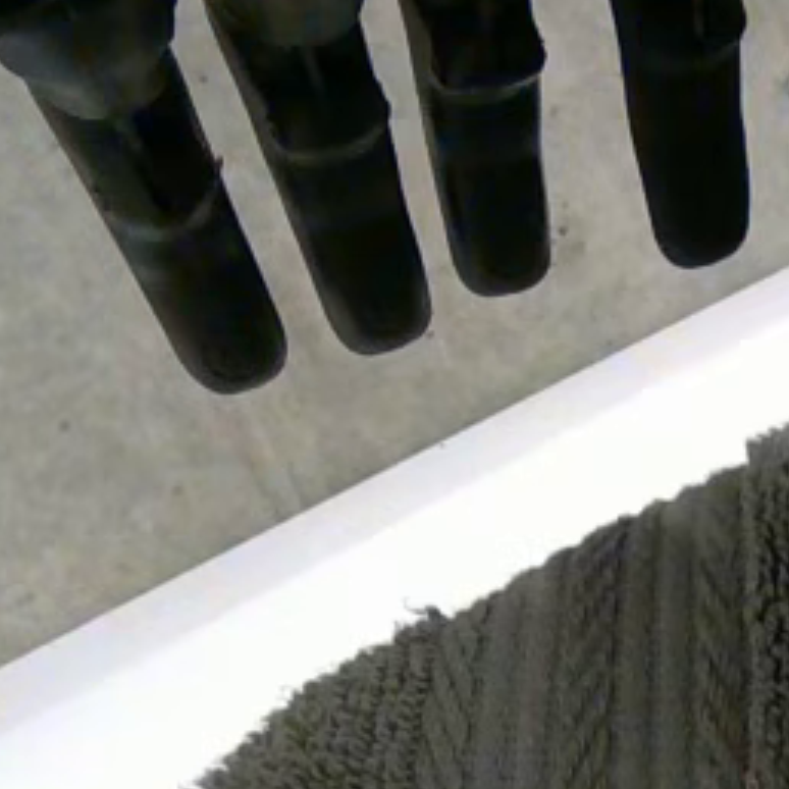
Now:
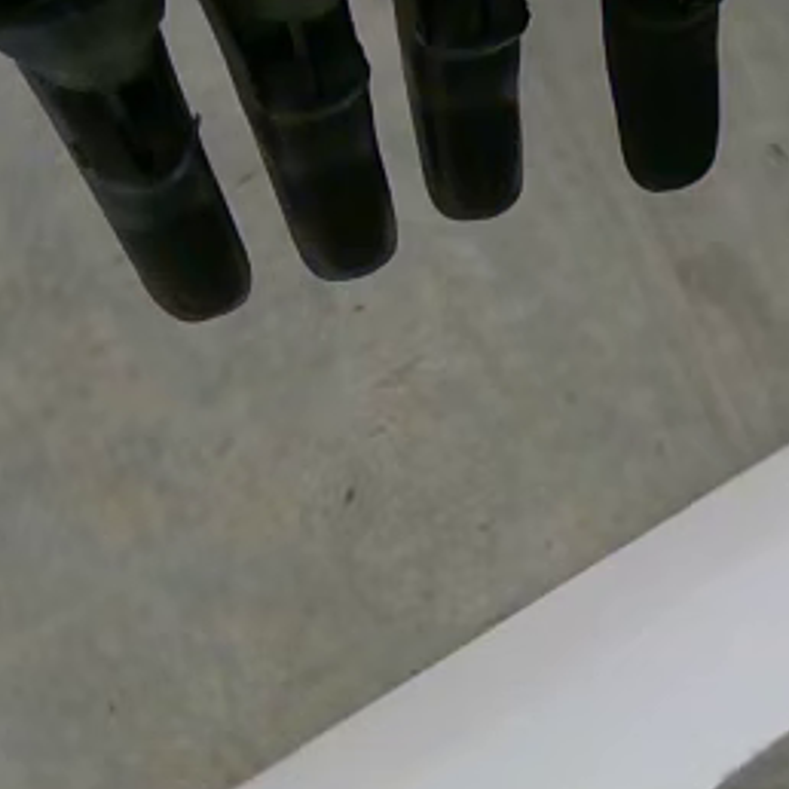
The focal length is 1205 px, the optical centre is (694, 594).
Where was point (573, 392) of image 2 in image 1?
[67, 420]
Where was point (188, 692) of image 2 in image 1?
out of view
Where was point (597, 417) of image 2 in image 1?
[99, 450]
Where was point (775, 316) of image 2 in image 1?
[326, 351]
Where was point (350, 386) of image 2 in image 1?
out of view
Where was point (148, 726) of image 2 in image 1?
out of view
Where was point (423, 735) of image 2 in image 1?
out of view
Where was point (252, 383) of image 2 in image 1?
out of view
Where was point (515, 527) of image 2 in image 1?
out of view
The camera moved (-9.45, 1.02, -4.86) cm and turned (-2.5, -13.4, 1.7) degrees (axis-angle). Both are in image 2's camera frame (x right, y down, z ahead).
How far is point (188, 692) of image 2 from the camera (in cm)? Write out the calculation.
In image 1: out of view, so can't triangulate
Estimated depth ≈ 61.2 cm
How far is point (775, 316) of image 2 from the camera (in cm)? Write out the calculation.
In image 1: (326, 351)
Lens distortion: small
With the camera's turn undone = (326, 351) rotated by (2.5, 13.4, -1.7) degrees = (609, 314)
Shift in x = 609 - 775 = -166 px
Pixels from centre = 609 - 694 = -85 px
Depth = (focal length * move right - pixels from centre * move ahead) / shift = (1205 * (-9.45) - (-85) * (-4.86)) / (-166) = (-11387.25 - 413.1) / (-166) = -11800.35 / (-166) = 71.1 cm
